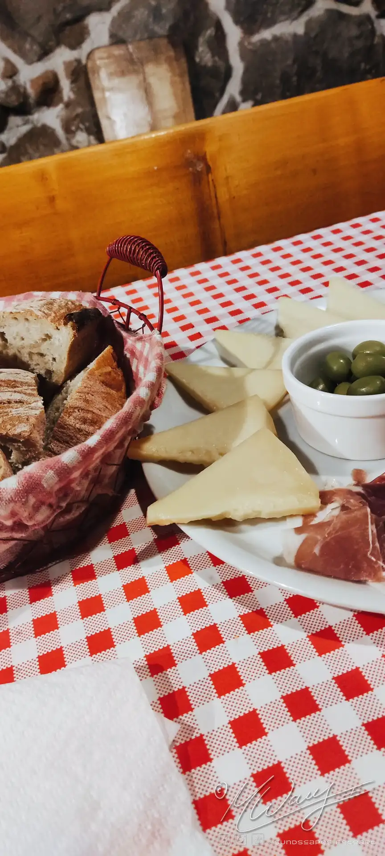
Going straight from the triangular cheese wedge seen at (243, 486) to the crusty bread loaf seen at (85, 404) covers 4.2in.
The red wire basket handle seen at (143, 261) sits 20.1in from the camera.
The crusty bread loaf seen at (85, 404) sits 17.0in from the camera.
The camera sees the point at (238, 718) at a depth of 13.8in.
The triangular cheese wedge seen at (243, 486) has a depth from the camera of 15.7in.
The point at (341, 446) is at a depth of 17.6in.
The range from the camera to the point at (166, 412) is 19.6in.
